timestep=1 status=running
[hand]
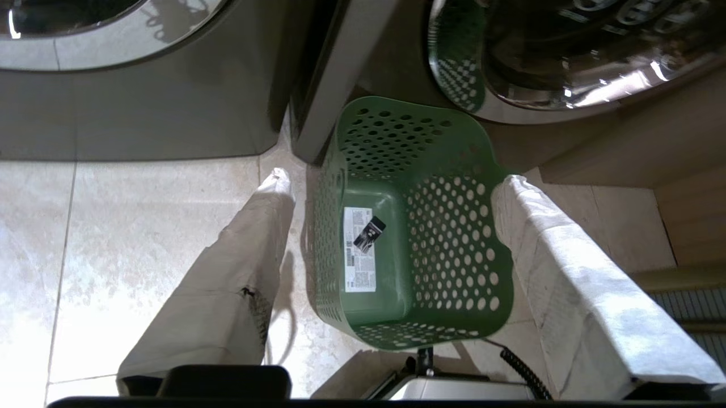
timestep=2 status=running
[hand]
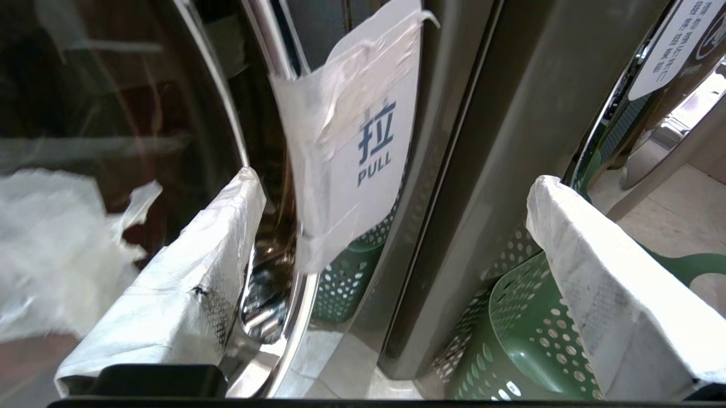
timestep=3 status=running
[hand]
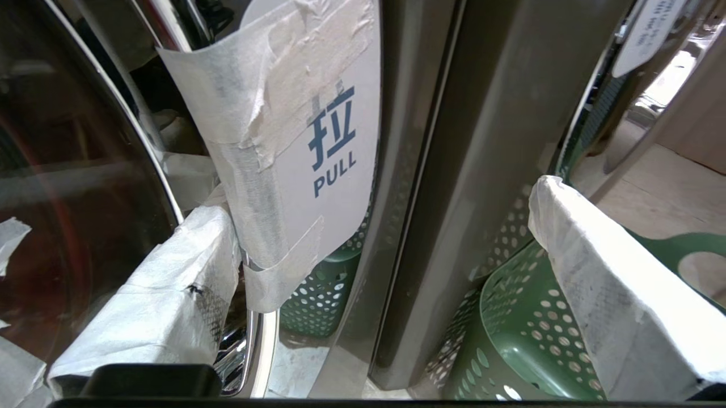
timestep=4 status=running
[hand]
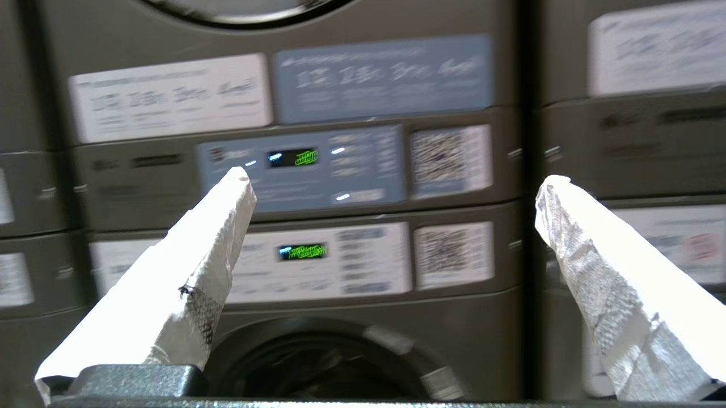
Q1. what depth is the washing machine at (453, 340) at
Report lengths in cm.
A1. 53.4cm

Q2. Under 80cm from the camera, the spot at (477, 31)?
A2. yes

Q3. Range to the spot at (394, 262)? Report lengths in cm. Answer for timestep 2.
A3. 34.7cm

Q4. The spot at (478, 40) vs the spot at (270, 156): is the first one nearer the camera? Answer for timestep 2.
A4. no

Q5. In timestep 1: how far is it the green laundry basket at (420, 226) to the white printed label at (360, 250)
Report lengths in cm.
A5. 14.0cm

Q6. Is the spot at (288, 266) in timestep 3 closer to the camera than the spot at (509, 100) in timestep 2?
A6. yes

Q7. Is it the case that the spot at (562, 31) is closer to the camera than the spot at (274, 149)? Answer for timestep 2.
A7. no

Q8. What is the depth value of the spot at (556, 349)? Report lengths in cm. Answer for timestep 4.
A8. 53.5cm

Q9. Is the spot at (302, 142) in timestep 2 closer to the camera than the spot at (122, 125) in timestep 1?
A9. yes

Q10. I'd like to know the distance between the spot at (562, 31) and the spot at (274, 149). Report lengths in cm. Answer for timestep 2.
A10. 17.8cm

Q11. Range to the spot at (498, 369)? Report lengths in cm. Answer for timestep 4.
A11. 54.9cm

